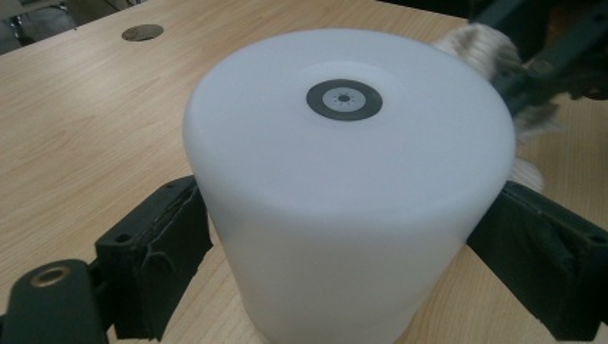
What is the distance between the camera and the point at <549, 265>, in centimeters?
6.1 cm.
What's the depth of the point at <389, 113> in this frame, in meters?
0.068 m.
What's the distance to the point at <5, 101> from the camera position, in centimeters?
28.4 cm.
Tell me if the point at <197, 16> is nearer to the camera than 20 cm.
No.
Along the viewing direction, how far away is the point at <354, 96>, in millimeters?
73 mm.
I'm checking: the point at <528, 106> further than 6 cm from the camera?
Yes.
